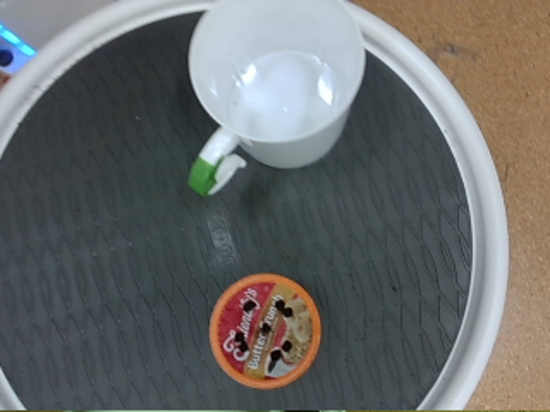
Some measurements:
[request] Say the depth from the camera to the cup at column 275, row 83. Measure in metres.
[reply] 0.291 m.
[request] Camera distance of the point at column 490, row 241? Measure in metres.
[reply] 0.273 m.
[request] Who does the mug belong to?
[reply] Can't tell from the photo.
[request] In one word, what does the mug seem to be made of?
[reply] Ceramic
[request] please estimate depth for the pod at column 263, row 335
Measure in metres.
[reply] 0.241 m.
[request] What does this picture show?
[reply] A white mug and a coffee pod with an orange rim sit on a round, dark textured surface with a white edge.
